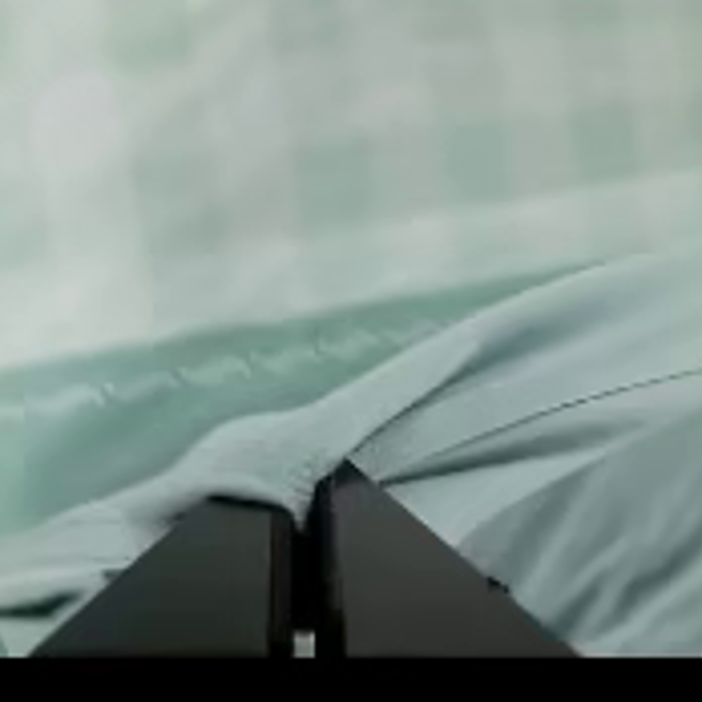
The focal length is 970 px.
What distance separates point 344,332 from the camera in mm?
469

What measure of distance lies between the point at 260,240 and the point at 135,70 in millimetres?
95

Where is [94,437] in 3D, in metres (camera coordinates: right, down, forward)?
(-0.113, 0.039, 0.426)

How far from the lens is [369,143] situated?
470mm

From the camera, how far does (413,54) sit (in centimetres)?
47.7

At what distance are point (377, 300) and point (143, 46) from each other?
0.16 m

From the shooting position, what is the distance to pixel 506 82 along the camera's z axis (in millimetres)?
494

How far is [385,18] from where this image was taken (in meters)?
0.47

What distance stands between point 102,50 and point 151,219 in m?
0.08

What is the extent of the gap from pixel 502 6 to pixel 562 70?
46mm

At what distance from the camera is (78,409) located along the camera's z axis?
42.4 cm

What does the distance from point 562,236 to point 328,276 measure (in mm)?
131

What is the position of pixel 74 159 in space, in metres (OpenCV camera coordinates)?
(-0.122, -0.085, 0.423)

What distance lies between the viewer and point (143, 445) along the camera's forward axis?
43.4 cm

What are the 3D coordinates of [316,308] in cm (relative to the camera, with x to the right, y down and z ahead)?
(-1.6, -2.0, 46.4)

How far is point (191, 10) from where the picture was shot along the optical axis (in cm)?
43.9

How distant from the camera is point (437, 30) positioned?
48.0 cm

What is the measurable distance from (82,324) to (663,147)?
0.32 meters
